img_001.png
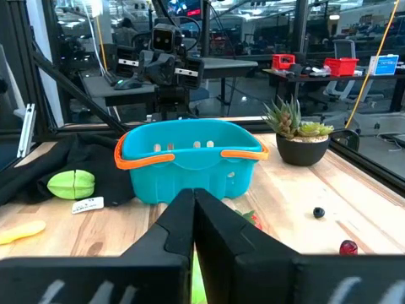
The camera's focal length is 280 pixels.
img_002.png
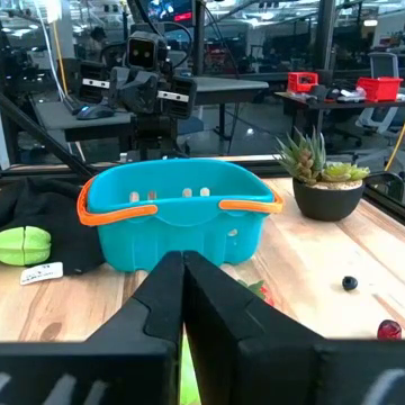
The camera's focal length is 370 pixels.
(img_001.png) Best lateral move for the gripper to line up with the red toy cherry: right.
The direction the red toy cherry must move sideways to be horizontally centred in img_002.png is left.
